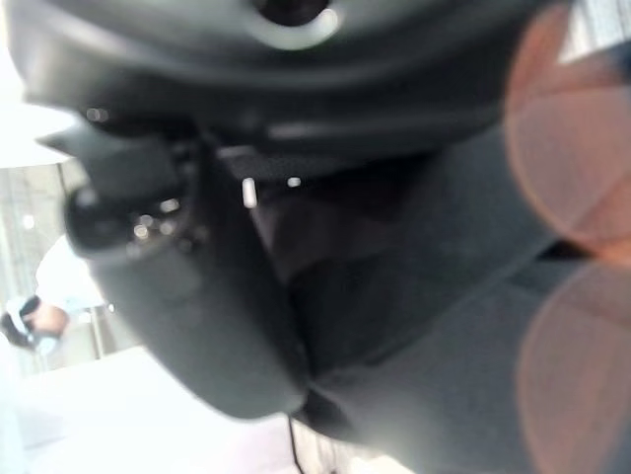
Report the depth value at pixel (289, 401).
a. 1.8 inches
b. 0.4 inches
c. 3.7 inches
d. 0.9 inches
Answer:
c
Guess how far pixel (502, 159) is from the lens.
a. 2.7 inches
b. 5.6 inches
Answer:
a
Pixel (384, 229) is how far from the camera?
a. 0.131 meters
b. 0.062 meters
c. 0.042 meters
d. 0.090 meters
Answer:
d
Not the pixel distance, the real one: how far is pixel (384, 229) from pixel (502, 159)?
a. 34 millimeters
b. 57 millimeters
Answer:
a
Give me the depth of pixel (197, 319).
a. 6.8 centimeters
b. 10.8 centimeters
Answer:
a
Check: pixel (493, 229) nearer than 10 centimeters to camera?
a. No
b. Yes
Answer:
b
